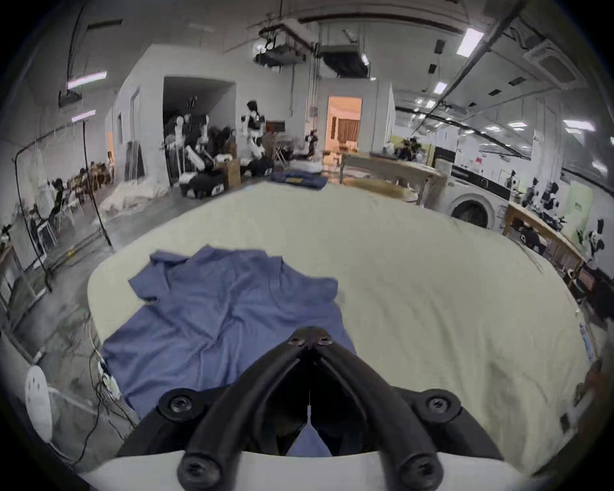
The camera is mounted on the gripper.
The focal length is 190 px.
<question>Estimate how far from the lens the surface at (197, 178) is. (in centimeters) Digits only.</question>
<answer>210.4</answer>
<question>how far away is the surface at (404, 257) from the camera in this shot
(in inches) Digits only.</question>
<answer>16.7</answer>
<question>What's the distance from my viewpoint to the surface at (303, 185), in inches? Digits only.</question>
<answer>33.3</answer>
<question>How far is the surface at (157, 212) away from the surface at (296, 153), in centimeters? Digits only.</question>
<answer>276.1</answer>
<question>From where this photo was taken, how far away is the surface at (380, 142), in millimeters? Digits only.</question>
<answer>5003</answer>
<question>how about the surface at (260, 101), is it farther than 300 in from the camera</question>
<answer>No.</answer>
